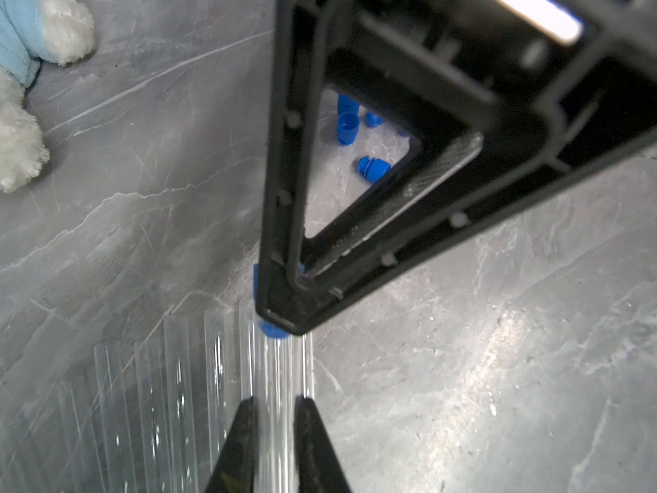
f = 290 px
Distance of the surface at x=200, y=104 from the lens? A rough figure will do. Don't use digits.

Twenty-three centimetres.

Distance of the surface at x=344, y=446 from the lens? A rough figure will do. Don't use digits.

Seventeen centimetres.

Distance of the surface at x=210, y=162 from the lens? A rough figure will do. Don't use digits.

Twenty-two centimetres.

